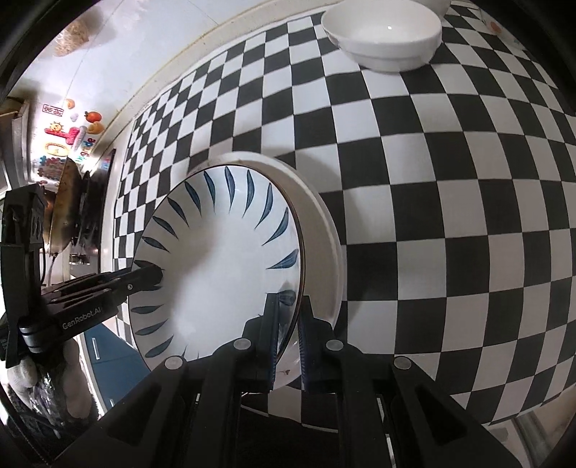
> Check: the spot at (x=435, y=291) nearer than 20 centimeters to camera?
yes
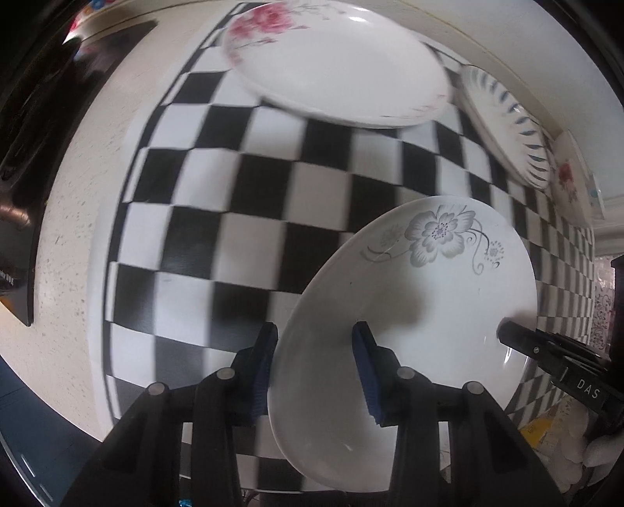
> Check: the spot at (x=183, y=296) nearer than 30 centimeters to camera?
yes
